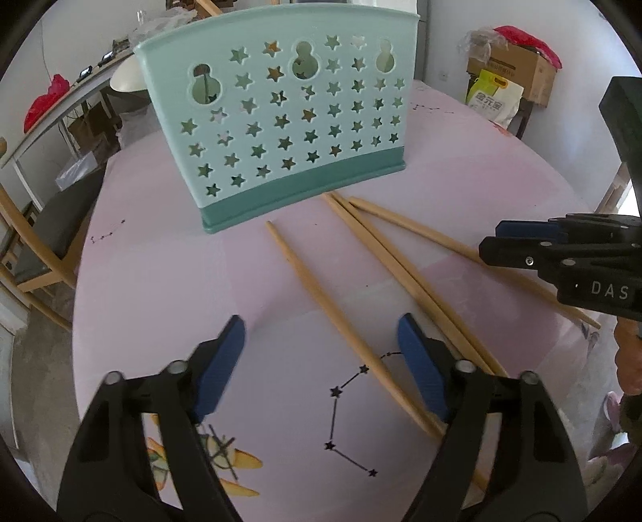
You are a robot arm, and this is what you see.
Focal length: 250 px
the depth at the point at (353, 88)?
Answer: about 137 mm
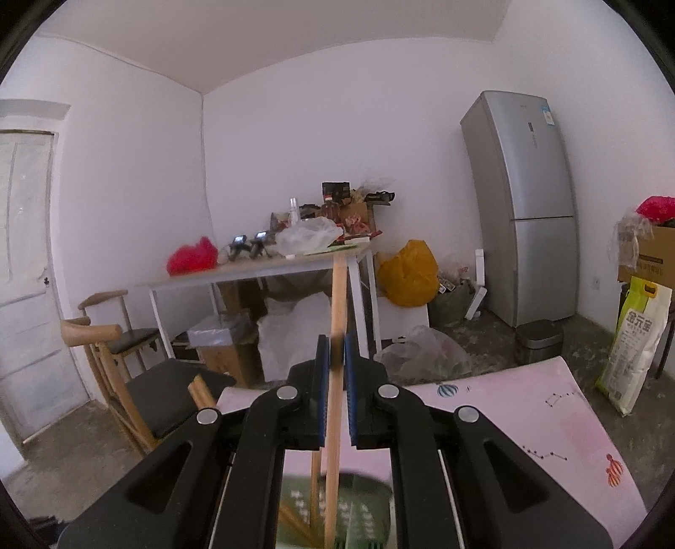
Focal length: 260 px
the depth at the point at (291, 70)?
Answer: about 1915 mm
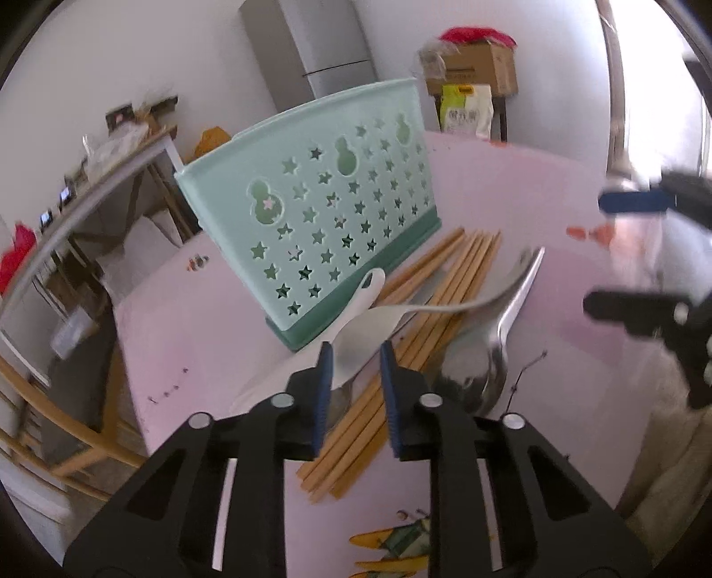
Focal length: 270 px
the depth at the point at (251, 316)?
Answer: about 228 mm
